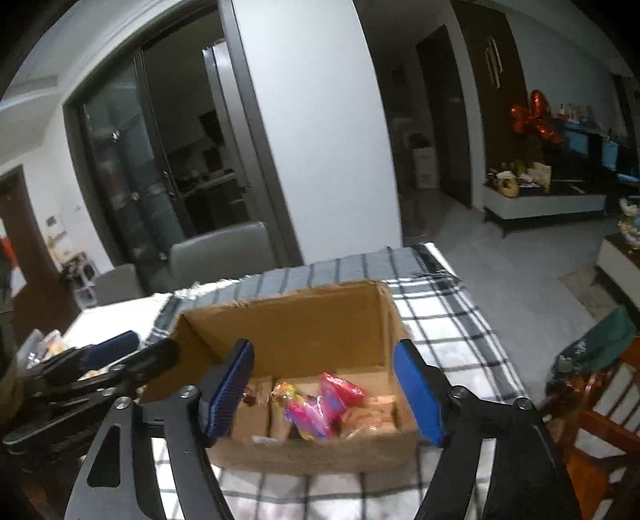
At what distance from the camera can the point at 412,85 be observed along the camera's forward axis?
2.415m

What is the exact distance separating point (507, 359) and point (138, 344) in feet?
1.400

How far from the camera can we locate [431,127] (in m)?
2.687

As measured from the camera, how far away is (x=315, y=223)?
1.361 meters

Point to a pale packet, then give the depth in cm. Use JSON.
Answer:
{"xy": [370, 418], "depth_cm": 23.4}

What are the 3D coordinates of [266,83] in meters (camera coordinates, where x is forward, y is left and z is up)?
(0.918, 0.284, 0.946)

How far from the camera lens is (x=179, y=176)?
3153mm

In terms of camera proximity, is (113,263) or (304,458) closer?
(304,458)

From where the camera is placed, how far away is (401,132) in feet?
9.513

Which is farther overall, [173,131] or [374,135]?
[173,131]

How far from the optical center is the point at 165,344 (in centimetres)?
12.2

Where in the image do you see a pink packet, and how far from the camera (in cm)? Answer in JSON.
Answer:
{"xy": [320, 408], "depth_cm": 24.2}

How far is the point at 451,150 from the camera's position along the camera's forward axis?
2384mm

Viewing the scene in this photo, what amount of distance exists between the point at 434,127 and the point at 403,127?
46.3 cm

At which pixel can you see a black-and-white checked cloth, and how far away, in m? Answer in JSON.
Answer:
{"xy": [440, 320], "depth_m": 0.359}

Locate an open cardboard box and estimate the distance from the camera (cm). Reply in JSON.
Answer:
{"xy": [288, 320], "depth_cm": 26.0}

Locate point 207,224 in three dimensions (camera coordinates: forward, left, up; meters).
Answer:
(3.334, 1.727, 0.758)

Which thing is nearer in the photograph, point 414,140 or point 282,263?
point 282,263

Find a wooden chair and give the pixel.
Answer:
(600, 432)

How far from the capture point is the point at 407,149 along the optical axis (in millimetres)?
2975

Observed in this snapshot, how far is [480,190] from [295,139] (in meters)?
1.937

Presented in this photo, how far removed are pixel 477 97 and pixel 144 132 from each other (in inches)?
103.39
